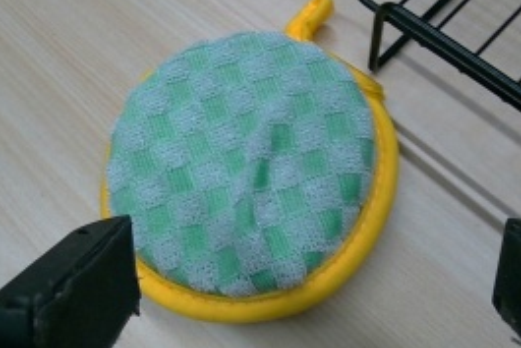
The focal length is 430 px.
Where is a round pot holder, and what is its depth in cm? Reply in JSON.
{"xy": [252, 168], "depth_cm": 15.0}
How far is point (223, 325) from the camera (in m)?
0.168
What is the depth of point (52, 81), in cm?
21.0
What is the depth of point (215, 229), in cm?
14.9
